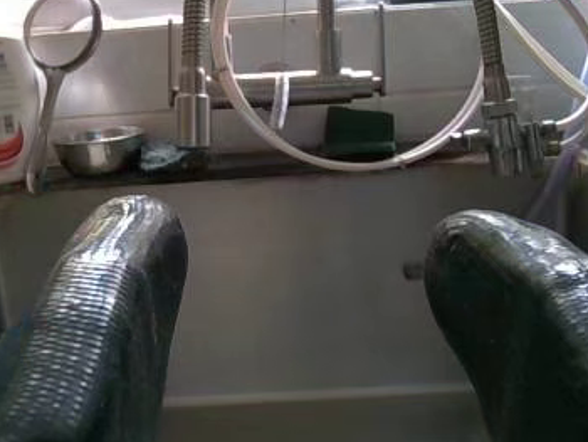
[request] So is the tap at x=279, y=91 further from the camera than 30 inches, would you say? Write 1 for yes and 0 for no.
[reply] 0
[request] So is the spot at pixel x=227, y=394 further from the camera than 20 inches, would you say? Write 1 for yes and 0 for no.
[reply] 1
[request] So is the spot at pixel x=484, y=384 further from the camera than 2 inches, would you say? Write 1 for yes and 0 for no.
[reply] 1
